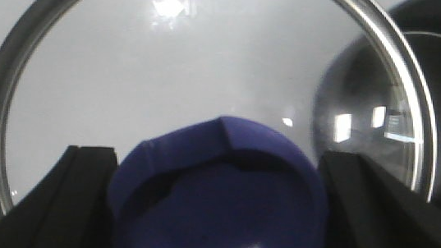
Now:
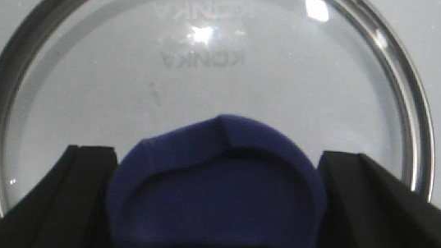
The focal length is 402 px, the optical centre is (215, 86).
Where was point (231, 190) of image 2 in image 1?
moved
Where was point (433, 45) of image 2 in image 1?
[221, 84]
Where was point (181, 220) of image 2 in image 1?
moved
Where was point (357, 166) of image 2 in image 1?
on the gripper
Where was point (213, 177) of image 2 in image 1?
moved
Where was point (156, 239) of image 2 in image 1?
moved
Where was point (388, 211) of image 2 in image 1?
on the gripper
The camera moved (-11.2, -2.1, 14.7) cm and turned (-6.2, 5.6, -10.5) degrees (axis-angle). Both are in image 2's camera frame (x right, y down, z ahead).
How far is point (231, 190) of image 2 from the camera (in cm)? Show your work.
In image 1: it moved, so can't triangulate
Depth by eye: about 9.0 cm
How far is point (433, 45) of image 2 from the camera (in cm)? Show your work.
In image 1: (221, 84)
Lens distortion: small
With the camera's turn undone = (221, 84) rotated by (6.2, -5.6, 10.5) degrees = (186, 38)
Shift in x = 186 - 433 = -247 px
Pixels from centre = 186 - 215 = -29 px
Depth = (focal length * move right - pixels from centre * move ahead) / shift = (402 * (-11.2) - (-29) * 14.7) / (-247) = (-4502.4 - (-426.3)) / (-247) = -4076.1 / (-247) = 16.5 cm
